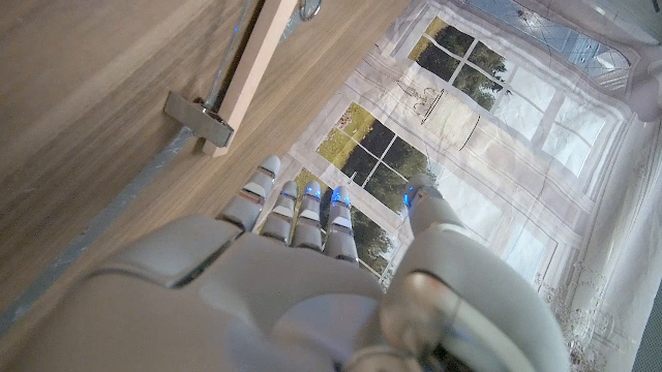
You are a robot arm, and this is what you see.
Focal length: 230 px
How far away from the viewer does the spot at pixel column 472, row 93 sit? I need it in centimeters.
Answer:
about 57.4 centimetres
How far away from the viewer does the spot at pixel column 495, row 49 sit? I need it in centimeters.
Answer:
about 61.5 centimetres
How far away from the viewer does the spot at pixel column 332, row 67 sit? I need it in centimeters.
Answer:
about 43.0 centimetres
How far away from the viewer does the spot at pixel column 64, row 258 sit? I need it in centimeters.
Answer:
about 18.4 centimetres
